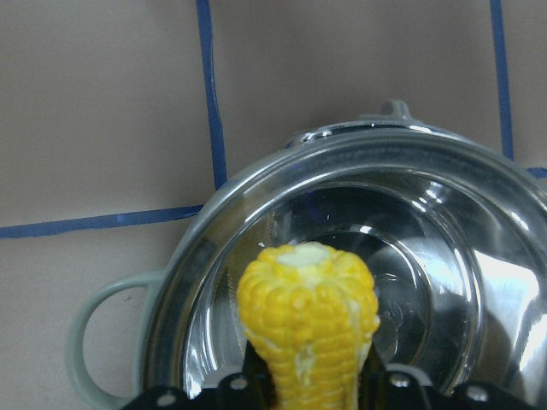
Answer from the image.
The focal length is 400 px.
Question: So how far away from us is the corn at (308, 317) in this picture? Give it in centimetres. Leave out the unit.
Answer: 12.5

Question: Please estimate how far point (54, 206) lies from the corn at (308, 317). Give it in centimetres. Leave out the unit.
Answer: 25.1

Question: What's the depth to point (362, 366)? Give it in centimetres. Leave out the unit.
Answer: 13.2

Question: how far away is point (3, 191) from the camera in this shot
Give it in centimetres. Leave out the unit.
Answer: 29.5

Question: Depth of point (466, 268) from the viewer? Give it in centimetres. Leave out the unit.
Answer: 25.6

